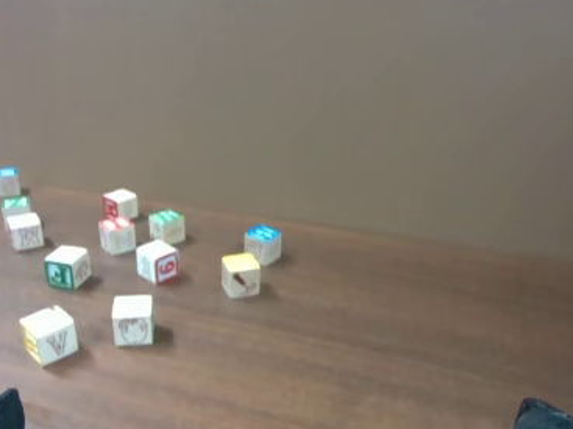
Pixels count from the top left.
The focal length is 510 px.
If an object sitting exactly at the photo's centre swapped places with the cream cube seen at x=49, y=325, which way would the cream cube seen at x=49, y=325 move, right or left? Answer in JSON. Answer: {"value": "right"}
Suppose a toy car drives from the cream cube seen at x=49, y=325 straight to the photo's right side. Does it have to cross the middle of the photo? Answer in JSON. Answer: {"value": "yes"}
